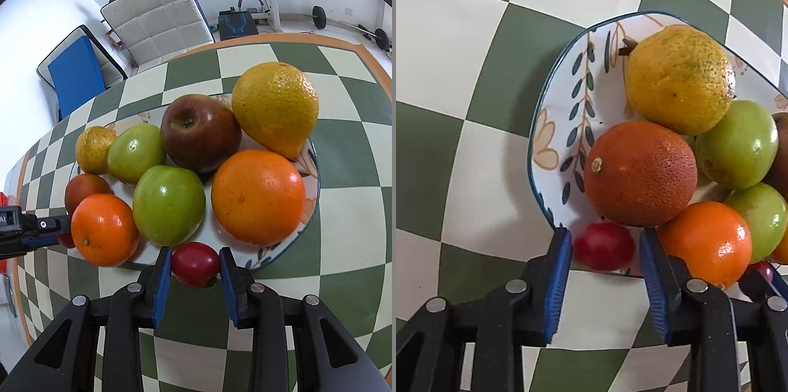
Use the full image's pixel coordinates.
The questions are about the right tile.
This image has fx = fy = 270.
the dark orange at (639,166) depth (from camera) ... 4 inches
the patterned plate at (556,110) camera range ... 5 inches
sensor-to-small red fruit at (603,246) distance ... 5 inches
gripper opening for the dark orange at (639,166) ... 2 inches
